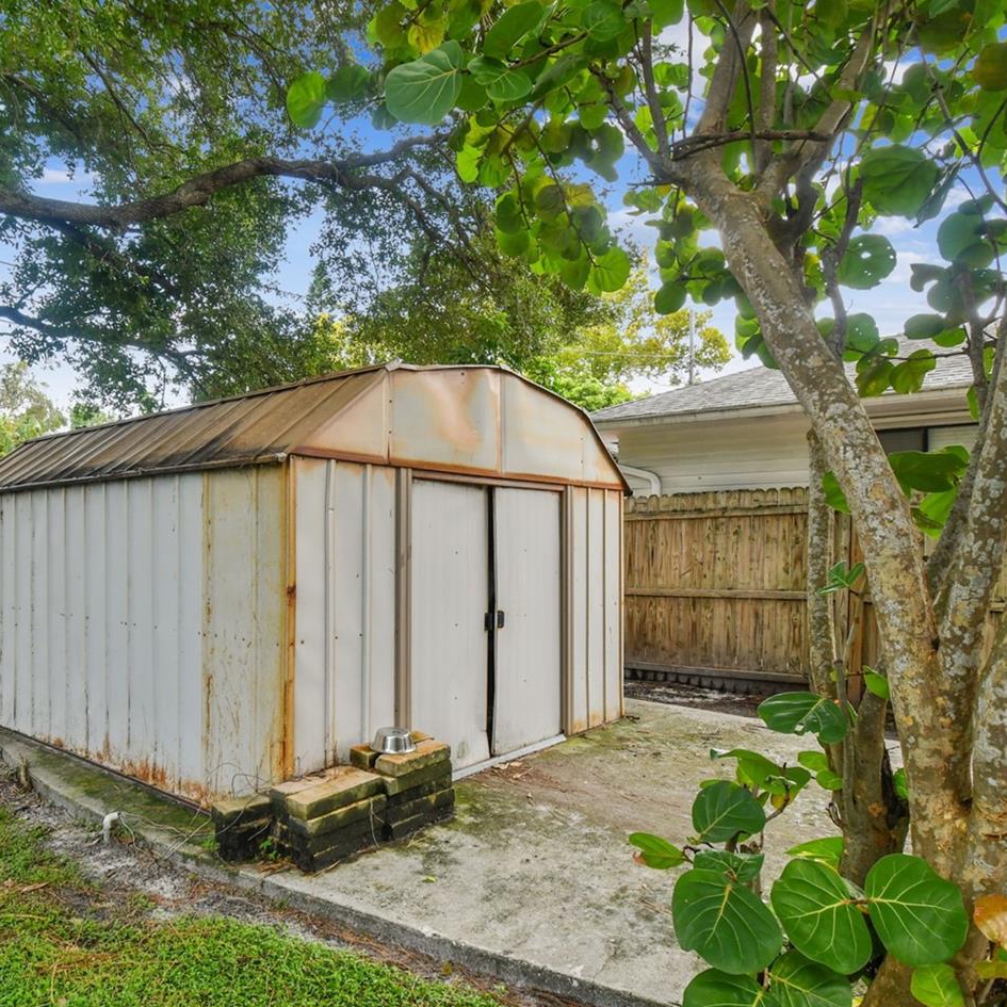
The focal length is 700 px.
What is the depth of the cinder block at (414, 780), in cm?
361.3
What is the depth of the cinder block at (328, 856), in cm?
312.4
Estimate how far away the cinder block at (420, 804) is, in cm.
358.3
